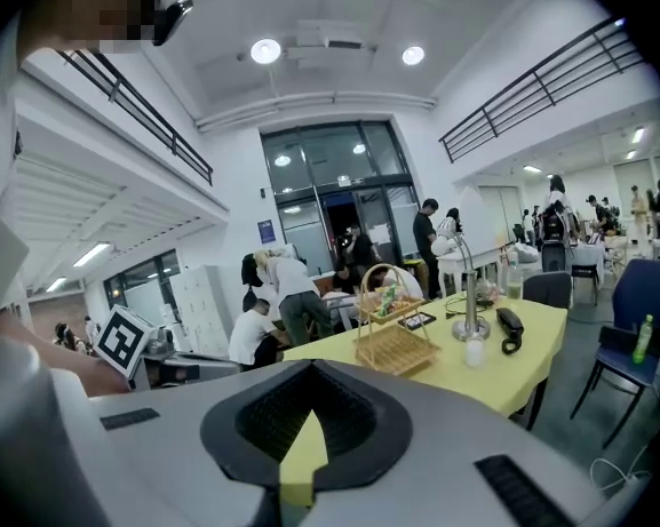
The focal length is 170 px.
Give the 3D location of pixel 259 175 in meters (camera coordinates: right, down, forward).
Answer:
(-1.450, -1.866, 3.244)

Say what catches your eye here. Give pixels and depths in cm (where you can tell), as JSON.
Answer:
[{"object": "blue chair", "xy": [639, 325]}, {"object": "cup", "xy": [475, 351]}, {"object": "basket stand", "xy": [395, 335], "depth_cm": 67.2}]

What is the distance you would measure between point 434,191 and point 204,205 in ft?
16.045

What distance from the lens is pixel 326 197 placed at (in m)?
3.792

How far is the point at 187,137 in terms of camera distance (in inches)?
87.98

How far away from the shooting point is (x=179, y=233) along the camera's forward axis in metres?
2.871

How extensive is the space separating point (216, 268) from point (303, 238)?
1.927m

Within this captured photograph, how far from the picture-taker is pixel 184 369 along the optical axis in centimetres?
15.0

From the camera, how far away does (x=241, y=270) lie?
2982mm

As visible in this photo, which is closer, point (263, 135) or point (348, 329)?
point (348, 329)

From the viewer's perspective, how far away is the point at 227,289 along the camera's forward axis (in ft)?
10.317

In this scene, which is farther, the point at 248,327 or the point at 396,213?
the point at 396,213

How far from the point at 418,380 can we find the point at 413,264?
3822 mm

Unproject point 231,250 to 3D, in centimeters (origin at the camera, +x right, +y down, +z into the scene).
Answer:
(-197.1, -27.2, 315.9)

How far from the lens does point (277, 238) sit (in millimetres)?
3343

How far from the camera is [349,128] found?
3898 millimetres

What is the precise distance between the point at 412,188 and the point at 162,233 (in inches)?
240.18
